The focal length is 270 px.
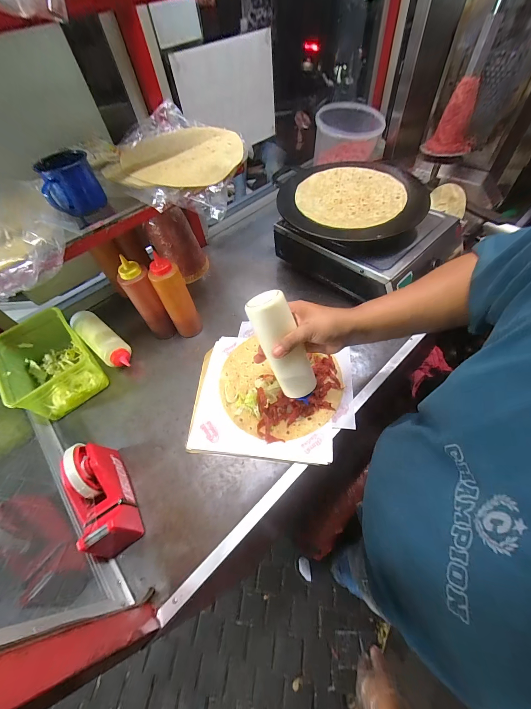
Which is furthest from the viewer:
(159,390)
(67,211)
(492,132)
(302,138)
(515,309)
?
(302,138)

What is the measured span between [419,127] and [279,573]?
1887mm

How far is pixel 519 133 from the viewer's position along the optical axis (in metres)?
0.75

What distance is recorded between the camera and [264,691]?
103.9 cm

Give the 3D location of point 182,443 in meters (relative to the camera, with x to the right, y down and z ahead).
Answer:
(-0.154, 0.165, 0.504)

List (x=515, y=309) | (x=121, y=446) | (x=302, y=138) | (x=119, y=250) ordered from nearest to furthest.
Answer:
1. (x=515, y=309)
2. (x=121, y=446)
3. (x=119, y=250)
4. (x=302, y=138)

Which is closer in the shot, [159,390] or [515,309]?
[515,309]

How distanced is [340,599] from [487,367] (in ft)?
4.43

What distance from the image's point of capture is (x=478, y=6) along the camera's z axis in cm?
66.1

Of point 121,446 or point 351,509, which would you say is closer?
point 121,446

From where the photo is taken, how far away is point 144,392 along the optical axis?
1.905ft

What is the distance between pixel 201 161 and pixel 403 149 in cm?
98.2

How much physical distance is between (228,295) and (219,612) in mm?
1315

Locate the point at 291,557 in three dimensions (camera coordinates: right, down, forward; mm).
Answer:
(113, 882, 1184)

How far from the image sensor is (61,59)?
0.49 metres

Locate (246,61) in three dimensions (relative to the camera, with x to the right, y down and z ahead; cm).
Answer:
(-4.6, -68.9, 64.0)

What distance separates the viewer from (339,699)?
3.292 ft

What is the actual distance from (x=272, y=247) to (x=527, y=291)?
2.265ft

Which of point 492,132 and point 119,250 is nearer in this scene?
point 119,250

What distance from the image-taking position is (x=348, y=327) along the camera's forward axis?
1.312ft

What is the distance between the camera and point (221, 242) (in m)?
0.89

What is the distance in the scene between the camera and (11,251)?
38.4cm

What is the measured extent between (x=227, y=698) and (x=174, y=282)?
1.53 meters
